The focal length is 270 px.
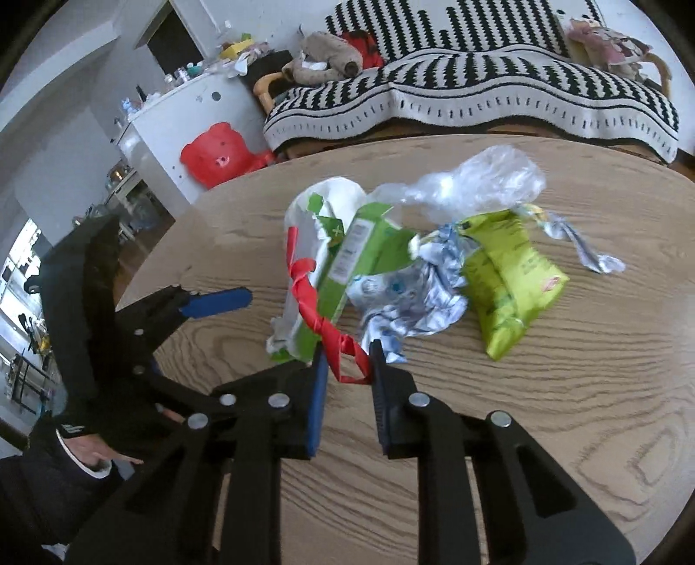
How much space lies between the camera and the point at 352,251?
155 millimetres

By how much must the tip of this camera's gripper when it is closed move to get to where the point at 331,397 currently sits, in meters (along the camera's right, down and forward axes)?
(-0.013, 0.040, 0.041)

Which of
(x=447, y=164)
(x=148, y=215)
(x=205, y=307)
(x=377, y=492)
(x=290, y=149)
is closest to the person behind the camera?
(x=377, y=492)

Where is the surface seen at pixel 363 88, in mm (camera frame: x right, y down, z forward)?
(48, -655, 716)

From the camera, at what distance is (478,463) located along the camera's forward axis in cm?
6.0

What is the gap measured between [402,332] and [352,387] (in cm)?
5.9

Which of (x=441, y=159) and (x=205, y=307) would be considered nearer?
(x=205, y=307)

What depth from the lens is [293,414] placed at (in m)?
0.07

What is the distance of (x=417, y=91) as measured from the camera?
63.3 centimetres

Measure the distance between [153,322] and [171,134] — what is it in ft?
4.37

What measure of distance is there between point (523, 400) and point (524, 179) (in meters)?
0.17

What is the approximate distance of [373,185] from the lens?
0.31 meters

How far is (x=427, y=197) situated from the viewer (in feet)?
0.59

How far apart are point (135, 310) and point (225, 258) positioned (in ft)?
0.64

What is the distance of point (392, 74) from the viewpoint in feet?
2.19

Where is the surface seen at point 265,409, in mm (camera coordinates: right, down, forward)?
(-25, 38, 72)

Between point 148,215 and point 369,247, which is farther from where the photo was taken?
point 148,215

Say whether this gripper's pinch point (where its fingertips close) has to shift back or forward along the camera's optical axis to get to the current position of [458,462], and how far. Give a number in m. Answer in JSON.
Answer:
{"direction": "back", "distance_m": 0.079}

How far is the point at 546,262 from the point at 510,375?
0.238 feet

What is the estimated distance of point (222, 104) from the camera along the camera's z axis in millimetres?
1149

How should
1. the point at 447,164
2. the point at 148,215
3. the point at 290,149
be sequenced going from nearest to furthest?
1. the point at 447,164
2. the point at 290,149
3. the point at 148,215

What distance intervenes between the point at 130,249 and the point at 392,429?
393.3 centimetres

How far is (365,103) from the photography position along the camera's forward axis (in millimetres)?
731

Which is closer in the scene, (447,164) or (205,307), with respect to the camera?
(205,307)

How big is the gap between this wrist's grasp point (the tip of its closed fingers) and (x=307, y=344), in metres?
0.05

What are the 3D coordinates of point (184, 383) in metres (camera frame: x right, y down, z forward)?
(-0.172, 0.104, 0.227)

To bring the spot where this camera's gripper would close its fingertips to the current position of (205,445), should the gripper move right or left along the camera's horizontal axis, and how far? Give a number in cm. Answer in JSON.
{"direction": "left", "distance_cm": 4.0}
